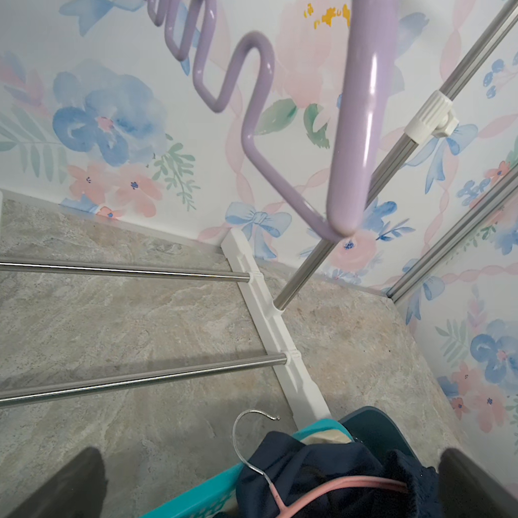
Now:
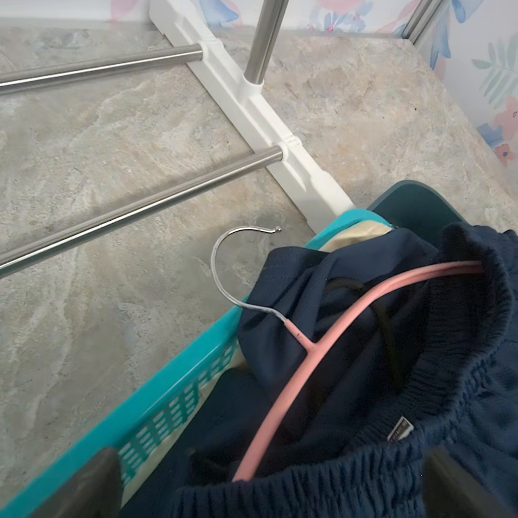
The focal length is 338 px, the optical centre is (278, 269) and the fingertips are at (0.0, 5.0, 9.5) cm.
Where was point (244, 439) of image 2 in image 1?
out of view
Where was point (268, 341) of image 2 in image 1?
[256, 496]
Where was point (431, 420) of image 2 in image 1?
out of view
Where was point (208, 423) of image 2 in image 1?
out of view
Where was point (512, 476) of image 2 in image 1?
out of view
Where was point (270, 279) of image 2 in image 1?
[264, 452]
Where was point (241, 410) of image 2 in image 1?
out of view
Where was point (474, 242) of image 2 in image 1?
[401, 467]
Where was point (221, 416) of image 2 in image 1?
out of view
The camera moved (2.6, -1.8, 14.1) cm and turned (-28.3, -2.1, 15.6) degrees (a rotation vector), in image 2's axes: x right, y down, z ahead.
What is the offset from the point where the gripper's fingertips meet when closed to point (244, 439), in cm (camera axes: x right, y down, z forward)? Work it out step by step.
Match in image 1: out of view, so can't triangulate
Depth ≈ 16.8 cm
Right of the camera ≈ -1.7 cm
Down from the camera ≈ 7.9 cm
From the fingertips = (right, down, depth) − fingertips = (-1.7, 7.9, 16.8) − (0.0, 5.0, 9.5) = (-1.7, 2.9, 7.3) cm
Would closing now pinch that exact spot? no
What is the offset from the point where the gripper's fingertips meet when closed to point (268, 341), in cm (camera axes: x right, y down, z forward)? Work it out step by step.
Match in image 1: (256, 496)
Lens distortion: small, but non-square pixels can throw off triangulation
Depth ≈ 18.7 cm
Right of the camera ≈ -0.5 cm
Down from the camera ≈ 3.7 cm
From the fingertips = (right, down, depth) − fingertips = (-0.5, 3.7, 18.7) − (0.0, 5.0, 9.5) = (-0.5, -1.3, 9.2) cm
Would closing now pinch that exact spot? no
